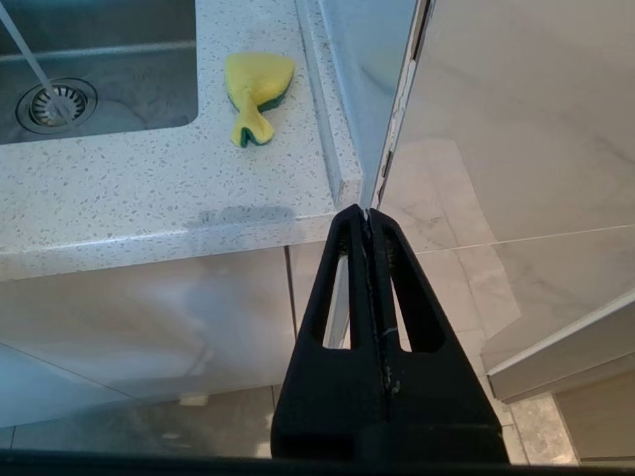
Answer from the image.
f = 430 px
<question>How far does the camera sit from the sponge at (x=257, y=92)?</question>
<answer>0.350 metres</answer>
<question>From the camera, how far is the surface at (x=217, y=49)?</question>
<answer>0.395 metres</answer>
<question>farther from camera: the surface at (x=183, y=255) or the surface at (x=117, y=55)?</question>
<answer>The surface at (x=117, y=55)</answer>
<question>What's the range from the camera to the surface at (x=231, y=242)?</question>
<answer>0.324 metres</answer>
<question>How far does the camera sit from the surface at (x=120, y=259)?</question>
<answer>0.321 metres</answer>
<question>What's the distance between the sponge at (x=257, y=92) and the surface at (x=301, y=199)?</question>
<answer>0.100 metres</answer>
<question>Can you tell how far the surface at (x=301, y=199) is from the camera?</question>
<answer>0.325 metres</answer>
